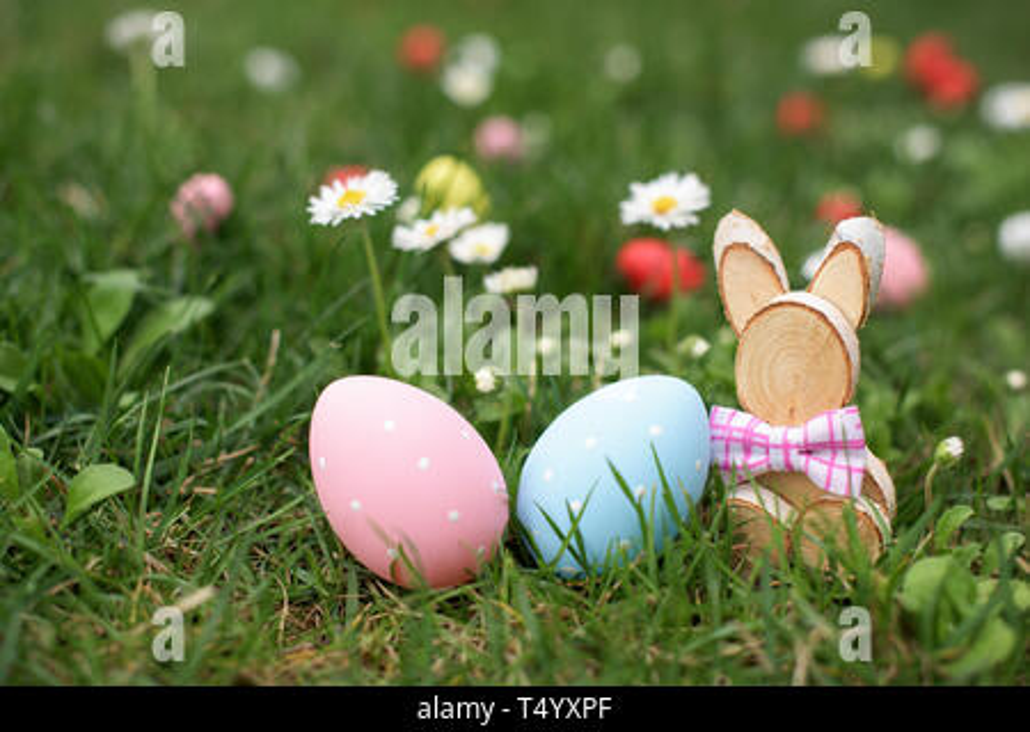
depth separation the pink checkered ribbon at (793, 449) to the white daisy flower at (667, 202):
0.057 m
depth to the pink easter egg at (406, 481):
0.363 m
viewer distance to the wooden bunny figure at (797, 394):
0.373 m
the bunny ear at (747, 268) distance from viewpoint:
0.378 m
